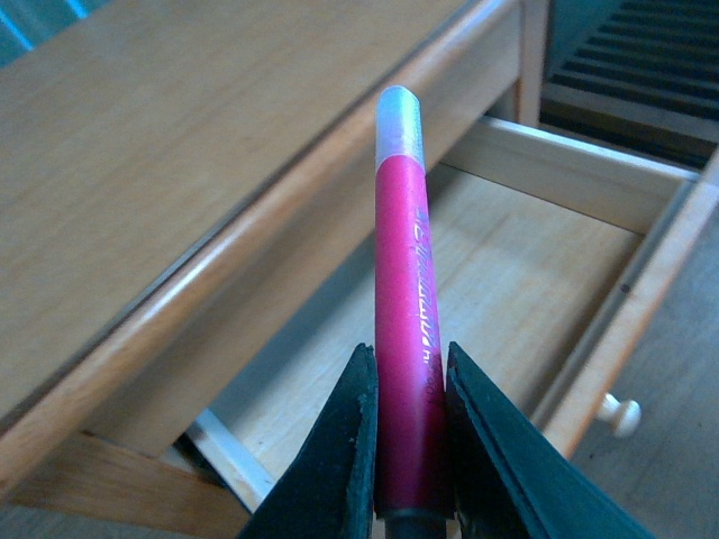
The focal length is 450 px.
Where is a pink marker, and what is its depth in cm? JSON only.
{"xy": [412, 489], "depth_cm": 7.8}
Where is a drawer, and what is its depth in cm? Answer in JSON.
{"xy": [563, 236], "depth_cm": 38.7}
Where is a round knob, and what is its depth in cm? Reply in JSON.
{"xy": [622, 416], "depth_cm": 25.9}
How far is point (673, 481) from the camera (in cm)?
52.5
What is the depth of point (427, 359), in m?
0.094
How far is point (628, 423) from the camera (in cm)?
26.0
